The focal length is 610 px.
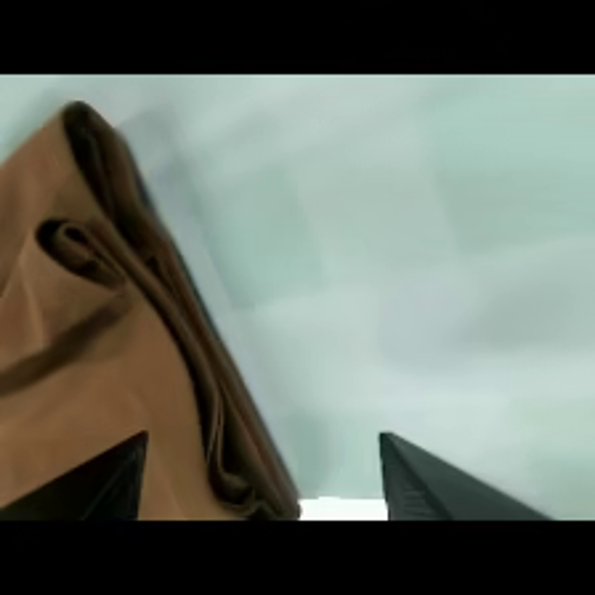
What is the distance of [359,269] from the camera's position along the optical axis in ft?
0.606

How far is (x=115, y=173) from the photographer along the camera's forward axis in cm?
21.9

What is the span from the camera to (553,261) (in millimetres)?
153

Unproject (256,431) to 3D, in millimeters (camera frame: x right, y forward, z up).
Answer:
(-1, 236, -39)

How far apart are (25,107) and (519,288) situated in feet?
0.633

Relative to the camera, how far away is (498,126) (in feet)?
0.479

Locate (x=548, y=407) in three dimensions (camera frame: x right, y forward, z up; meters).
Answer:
(0.081, 0.170, -0.022)

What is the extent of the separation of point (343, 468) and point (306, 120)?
12.4 cm

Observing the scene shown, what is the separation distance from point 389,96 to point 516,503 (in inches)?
4.14

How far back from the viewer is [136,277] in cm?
22.5

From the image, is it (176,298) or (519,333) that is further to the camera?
(176,298)

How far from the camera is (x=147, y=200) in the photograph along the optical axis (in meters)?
0.223

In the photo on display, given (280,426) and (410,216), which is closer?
(410,216)

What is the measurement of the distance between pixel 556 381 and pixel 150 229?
0.142m

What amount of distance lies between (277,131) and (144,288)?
3.14 inches

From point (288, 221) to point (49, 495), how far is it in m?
0.105

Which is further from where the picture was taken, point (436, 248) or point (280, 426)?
point (280, 426)

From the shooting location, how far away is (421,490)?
0.161 meters

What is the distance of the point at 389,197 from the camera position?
6.66 inches

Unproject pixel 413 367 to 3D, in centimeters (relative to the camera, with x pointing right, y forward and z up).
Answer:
(4.8, 19.0, -1.2)

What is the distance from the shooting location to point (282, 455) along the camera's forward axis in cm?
24.2
